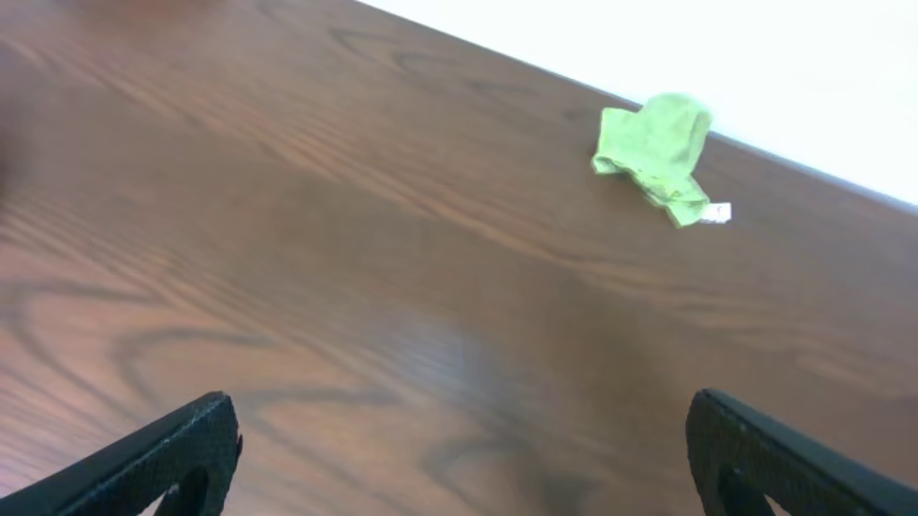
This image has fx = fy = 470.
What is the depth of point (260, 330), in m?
0.357
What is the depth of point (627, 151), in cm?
53.6
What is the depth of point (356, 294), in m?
0.392
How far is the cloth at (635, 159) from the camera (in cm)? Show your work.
Physical size ≈ 12.4 cm
Endpoints: (594, 159), (696, 160)
Size in pixels = √((696 - 594)² + (160 - 159)²) = 102 px
Depth = focal length × physical size / size in pixels = 470 × 12.4 / 102 = 57.1 cm
